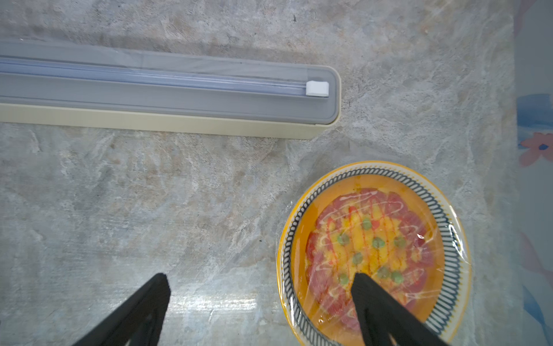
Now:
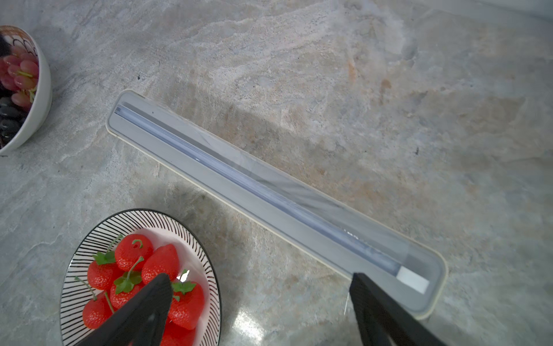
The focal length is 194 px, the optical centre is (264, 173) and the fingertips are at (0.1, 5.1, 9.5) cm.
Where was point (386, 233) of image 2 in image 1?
[286, 68]
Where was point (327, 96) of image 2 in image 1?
out of view
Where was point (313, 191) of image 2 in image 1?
[208, 59]
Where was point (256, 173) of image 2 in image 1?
[145, 66]
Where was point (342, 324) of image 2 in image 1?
[293, 187]
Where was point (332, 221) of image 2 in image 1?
[239, 76]
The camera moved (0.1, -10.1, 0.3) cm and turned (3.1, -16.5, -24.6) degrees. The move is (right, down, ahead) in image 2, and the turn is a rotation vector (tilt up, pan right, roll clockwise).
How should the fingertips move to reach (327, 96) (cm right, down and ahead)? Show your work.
In image 1: out of view, so can't triangulate
Depth by eye ≈ 24.8 cm
Right of the camera ≈ 8.1 cm
Down from the camera ≈ -9.2 cm
From the fingertips = (right, down, depth) - fingertips = (8.1, -9.2, 24.8) - (0.1, 5.1, 9.5) = (8.0, -14.3, 15.3) cm
If I closed now, would that point be between the fingertips? no
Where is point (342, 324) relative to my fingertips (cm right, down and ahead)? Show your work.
In image 1: (293, 187)
Lens distortion: small, but non-square pixels can throw off triangulation
Depth by eye ≈ 21.5 cm
Right of the camera ≈ 8.7 cm
Down from the camera ≈ 15.7 cm
From the fingertips = (right, down, depth) - fingertips = (8.7, 15.7, 21.5) - (0.1, 5.1, 9.5) = (8.6, 10.6, 12.0) cm
If I closed now, would that point be between the fingertips? no
